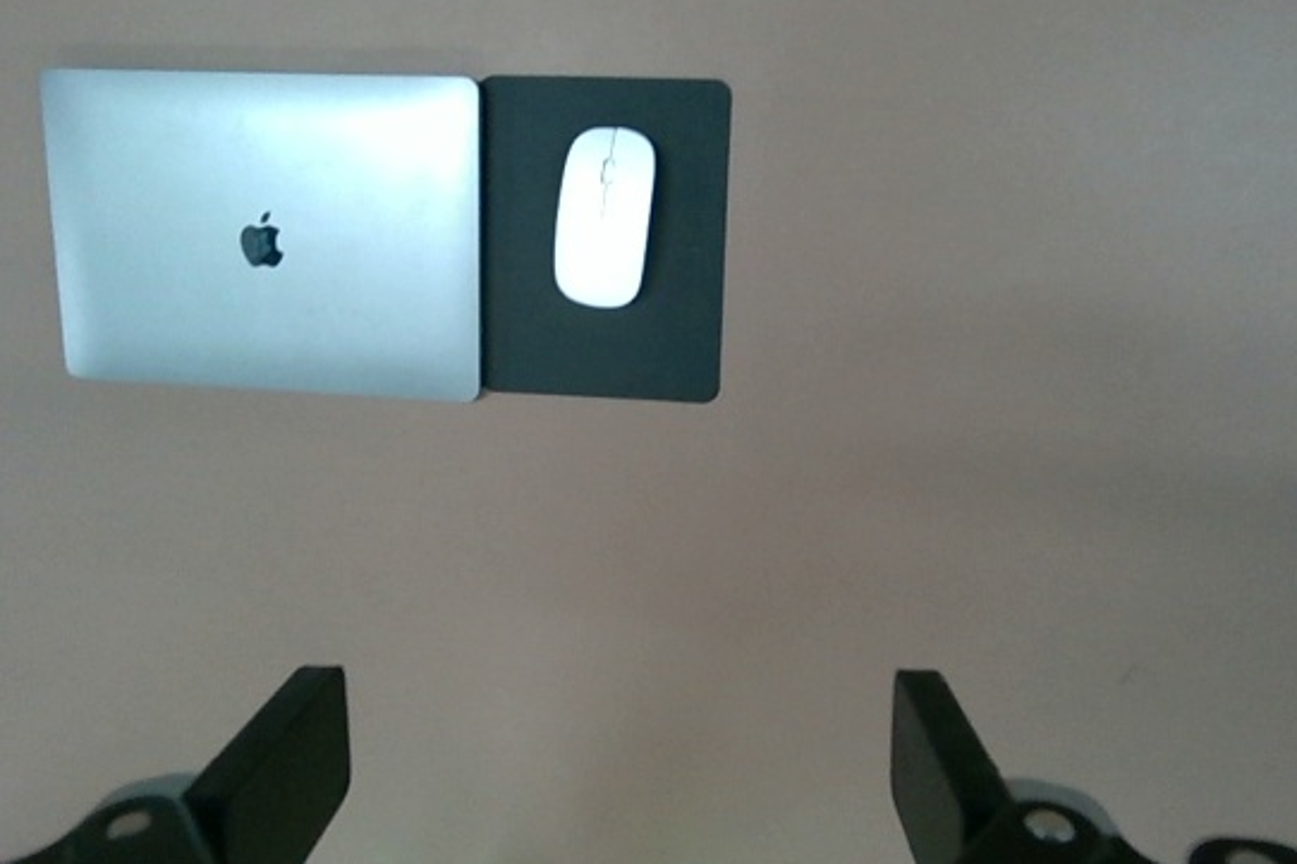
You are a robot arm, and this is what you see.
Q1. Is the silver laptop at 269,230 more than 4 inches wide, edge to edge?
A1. Yep.

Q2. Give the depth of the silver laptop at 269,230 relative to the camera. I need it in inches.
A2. Roughly 24.3 inches.

